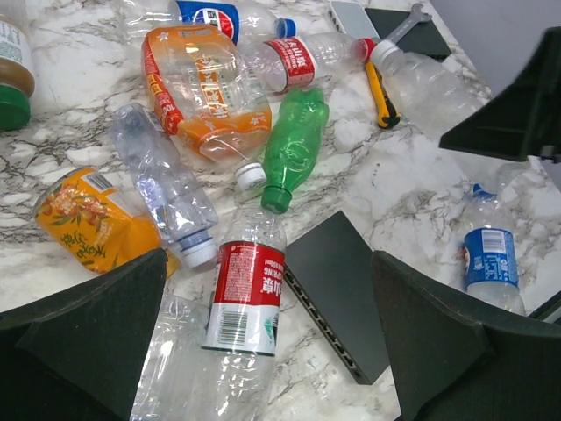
Question: Say whether the arm needs to shift left or right to align with the green bottle at x=294, y=140.
Answer: right

Question: How much further along its pointing direction must the tool tip go to reach the level of the blue-capped bottle at x=492, y=269, in metres? Number only.
Answer: 0.133

Question: How far do the fingertips need to slide left or right to match up with the blue-capped bottle at x=492, y=269, in metres?
Answer: right 0.261

Question: In the direction the gripper is pointing, how far off is the green bottle at x=294, y=140, in metres? Number only.
Answer: 0.225

